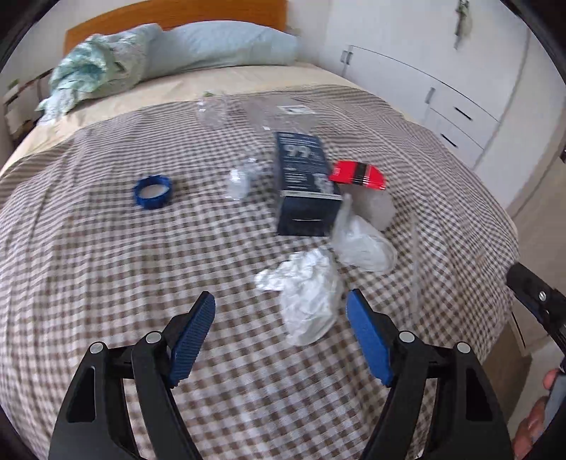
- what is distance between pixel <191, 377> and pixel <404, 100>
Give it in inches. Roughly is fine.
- 64 inches
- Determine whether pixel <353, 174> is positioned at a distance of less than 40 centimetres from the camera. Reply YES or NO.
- YES
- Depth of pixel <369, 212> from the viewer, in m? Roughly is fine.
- 0.23 metres
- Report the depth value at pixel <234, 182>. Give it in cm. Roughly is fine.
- 24 centimetres
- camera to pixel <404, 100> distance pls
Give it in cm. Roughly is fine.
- 105 centimetres
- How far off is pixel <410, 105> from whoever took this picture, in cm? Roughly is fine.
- 103 centimetres
